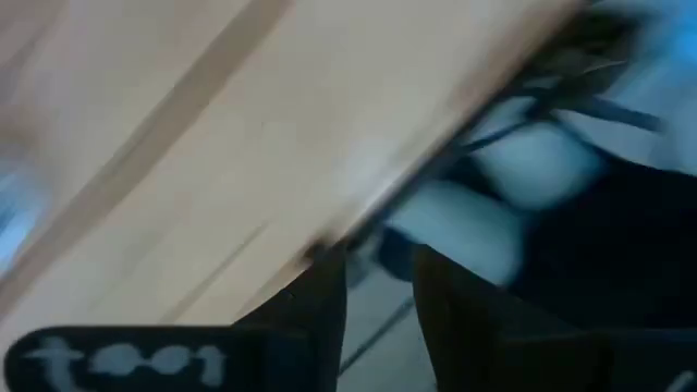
Operator: Estimate how far from the lens the spot at pixel x=17, y=179 is. Report lengths in mm. Tell me briefly.
Robot: The spot at pixel x=17, y=179 is at a depth of 149 millimeters.
Operator: How long would a straight line from the spot at pixel x=234, y=139 to the spot at pixel x=276, y=76 be, in mm? Tell me briefly.
Robot: The distance from the spot at pixel x=234, y=139 to the spot at pixel x=276, y=76 is 39 millimeters.
Operator: Find the distance between the spot at pixel x=234, y=139 and the camera. Report lengths in mm. Tell me briefly.
Robot: The spot at pixel x=234, y=139 appears at a camera distance of 183 millimeters.
Operator: Looking at this photo, what's the depth of the spot at pixel x=486, y=27, in mm? Tell me briefly.
Robot: The depth of the spot at pixel x=486, y=27 is 221 millimeters.
Operator: depth from camera for the spot at pixel x=276, y=76
Report lengths in mm. Tell me briefly.
Robot: The spot at pixel x=276, y=76 sits 177 millimeters from the camera.
